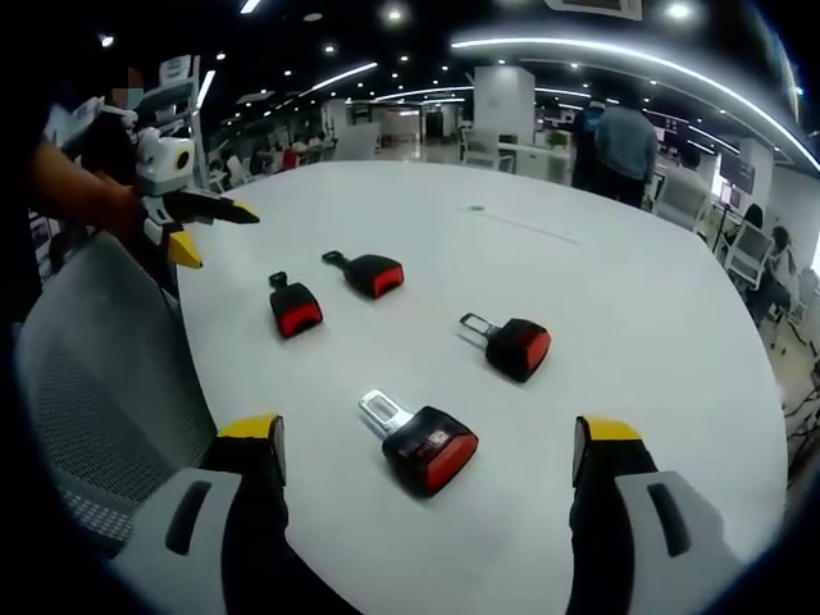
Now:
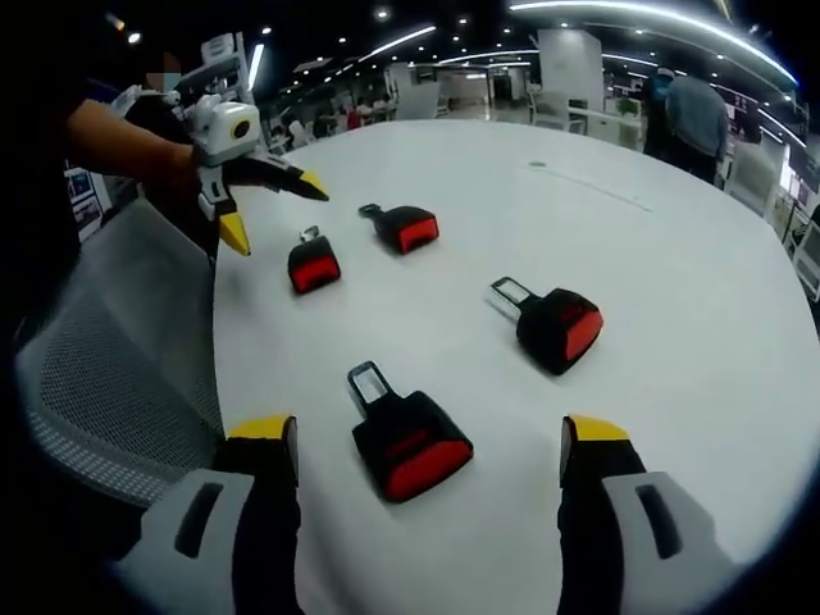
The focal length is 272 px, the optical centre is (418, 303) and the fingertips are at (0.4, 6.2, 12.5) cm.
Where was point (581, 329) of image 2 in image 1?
[535, 347]
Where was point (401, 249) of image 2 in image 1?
[373, 294]
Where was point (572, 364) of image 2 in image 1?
[531, 373]
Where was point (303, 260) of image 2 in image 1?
[287, 307]
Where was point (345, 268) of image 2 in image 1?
[325, 312]
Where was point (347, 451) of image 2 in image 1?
[374, 466]
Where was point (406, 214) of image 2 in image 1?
[375, 263]
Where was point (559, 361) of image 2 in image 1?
[523, 372]
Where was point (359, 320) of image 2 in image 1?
[348, 358]
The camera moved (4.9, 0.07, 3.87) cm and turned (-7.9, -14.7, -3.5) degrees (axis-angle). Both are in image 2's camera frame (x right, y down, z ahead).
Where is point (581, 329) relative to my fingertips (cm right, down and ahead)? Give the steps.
In image 1: (535, 347)
Lens distortion: too large to triangulate
Depth by eye ≈ 14.9 cm
Right of the camera ≈ 10.2 cm
Down from the camera ≈ 1.7 cm
Offset = (right, down, depth) − fingertips = (10.2, 1.7, 14.9) − (0.4, 6.2, 12.5) = (9.8, -4.5, 2.4) cm
If I closed now, would that point be between the fingertips? no
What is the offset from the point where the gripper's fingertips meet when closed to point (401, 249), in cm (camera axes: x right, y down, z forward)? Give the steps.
In image 1: (373, 294)
Lens distortion: small
Corrected for the turn = (373, 294) rotated by (7.9, 14.7, 3.5) degrees = (445, 255)
Shift in x = 445 − 401 = 44 px
Pixels from centre = 445 − 418 = 27 px
Depth = (focal length × move right − pixels from centre × move ahead) ÷ shift = (272 × 4.9 − 27 × 3.87) ÷ 44 = (1332.8 − 104.49) ÷ 44 = 1228.31 ÷ 44 = 27.9 cm
Right of the camera = (x − centre x) × depth ÷ focal length = (401 − 418) × 27.9 ÷ 272 = -1.7 cm
Down from the camera = (y − centre y) × depth ÷ focal length = (249 − 303) × 27.9 ÷ 272 = -5.5 cm
Offset = (right, down, depth) − fingertips = (-1.7, -5.5, 27.9) − (0.4, 6.2, 12.5) = (-2.1, -11.7, 15.4) cm
If I closed now, would that point be between the fingertips? no
